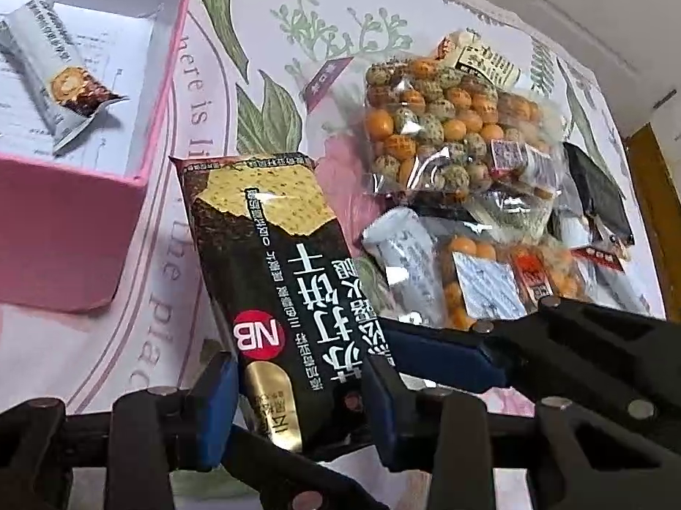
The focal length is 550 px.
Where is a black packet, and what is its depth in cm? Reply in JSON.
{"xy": [296, 315], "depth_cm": 17.2}
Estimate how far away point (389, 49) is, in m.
0.42
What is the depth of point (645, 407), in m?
0.11
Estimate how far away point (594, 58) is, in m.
1.42
